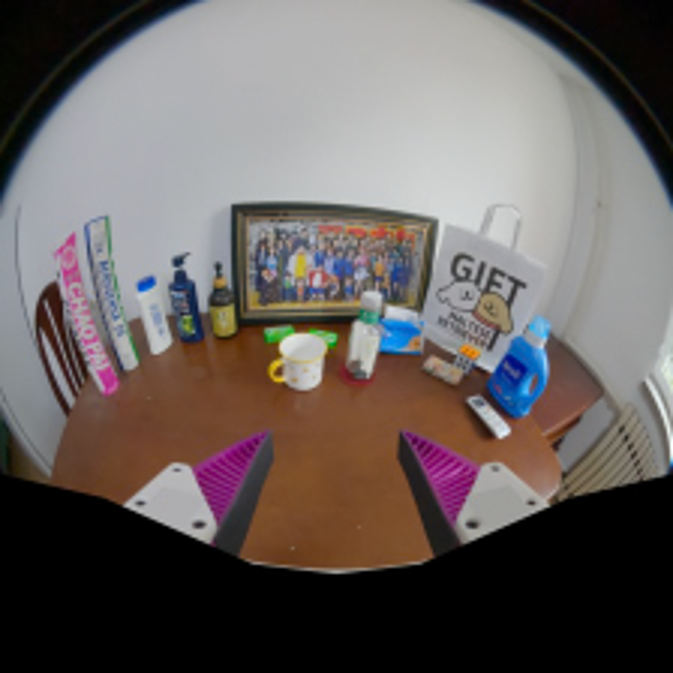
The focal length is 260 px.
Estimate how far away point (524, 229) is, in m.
0.830
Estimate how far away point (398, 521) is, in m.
0.325
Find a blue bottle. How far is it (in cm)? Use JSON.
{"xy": [509, 383], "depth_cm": 52.2}
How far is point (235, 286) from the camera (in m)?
0.667
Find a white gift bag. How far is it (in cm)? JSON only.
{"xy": [485, 292], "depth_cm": 59.8}
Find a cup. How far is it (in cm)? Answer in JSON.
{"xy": [301, 362], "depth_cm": 49.5}
